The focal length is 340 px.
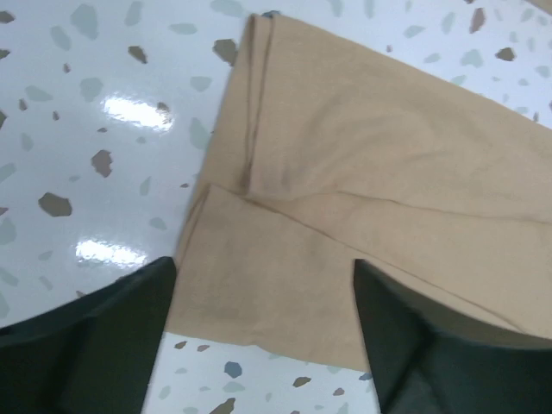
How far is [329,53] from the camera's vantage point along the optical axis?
240 millimetres

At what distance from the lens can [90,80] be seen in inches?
8.03

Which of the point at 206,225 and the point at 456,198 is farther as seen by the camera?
the point at 456,198

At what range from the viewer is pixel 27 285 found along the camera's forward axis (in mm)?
212

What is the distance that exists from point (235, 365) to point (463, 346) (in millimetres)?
230

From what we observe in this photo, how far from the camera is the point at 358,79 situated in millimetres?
249

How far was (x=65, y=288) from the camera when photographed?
0.218 metres

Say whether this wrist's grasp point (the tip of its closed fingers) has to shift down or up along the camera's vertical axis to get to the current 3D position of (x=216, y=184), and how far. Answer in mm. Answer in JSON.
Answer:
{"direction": "up", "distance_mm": 42}

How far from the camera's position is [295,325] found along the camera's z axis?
26.6 cm

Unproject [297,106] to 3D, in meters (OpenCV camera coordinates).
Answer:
(0.011, -0.074, 0.240)

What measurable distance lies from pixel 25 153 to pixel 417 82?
277 millimetres

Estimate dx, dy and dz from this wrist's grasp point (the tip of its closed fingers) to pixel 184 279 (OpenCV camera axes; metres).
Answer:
(-0.060, 0.024, 0.086)

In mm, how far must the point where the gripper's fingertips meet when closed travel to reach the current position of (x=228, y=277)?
103

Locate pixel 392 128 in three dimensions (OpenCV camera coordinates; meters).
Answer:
(0.087, -0.064, 0.262)

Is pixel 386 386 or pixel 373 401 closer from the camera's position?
pixel 386 386

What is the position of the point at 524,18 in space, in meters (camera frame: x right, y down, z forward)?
(0.204, -0.160, 0.279)

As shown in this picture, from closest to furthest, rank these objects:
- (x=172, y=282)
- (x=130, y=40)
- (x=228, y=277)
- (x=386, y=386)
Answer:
(x=386, y=386) → (x=172, y=282) → (x=130, y=40) → (x=228, y=277)

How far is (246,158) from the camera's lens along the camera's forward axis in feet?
0.770

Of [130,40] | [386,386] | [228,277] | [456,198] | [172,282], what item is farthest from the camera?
[456,198]

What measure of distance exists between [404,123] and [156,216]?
0.651 ft

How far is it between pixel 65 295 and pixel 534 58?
1.353ft

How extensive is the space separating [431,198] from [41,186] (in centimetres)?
28.4

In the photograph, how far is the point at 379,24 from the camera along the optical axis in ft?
0.810

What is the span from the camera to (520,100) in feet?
0.954

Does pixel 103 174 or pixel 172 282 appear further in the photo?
pixel 103 174

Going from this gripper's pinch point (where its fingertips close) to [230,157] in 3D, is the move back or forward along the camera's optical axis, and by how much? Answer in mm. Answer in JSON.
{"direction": "forward", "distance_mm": 84}

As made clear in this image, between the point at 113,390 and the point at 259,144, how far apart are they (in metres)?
0.174
